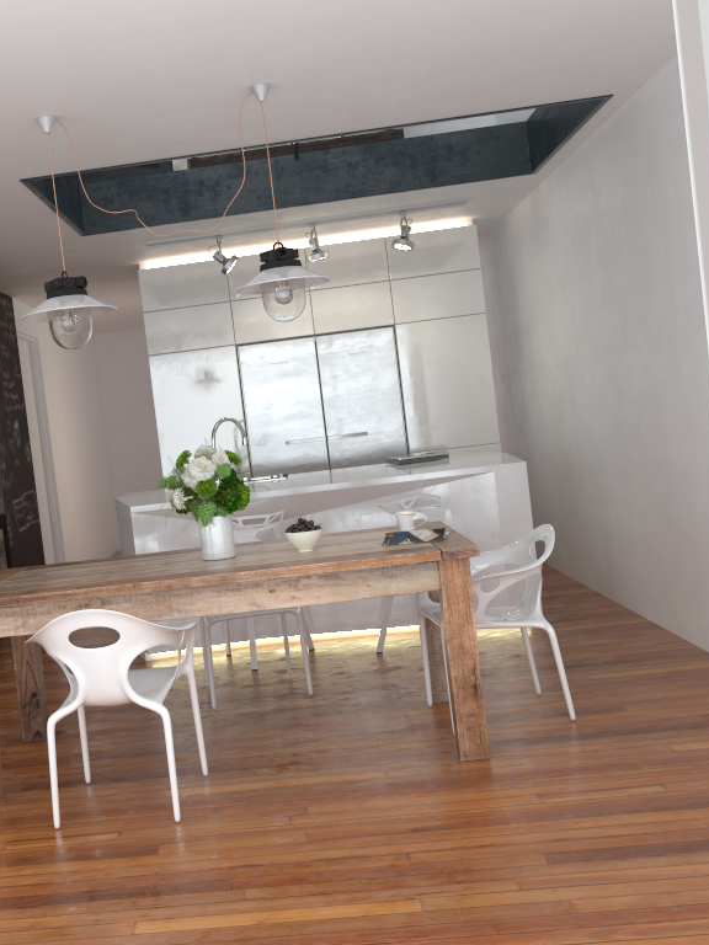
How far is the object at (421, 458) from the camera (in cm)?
649.3
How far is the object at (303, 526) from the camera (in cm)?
411.5
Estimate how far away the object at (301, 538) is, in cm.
411.6
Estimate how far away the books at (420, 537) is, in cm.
407.4
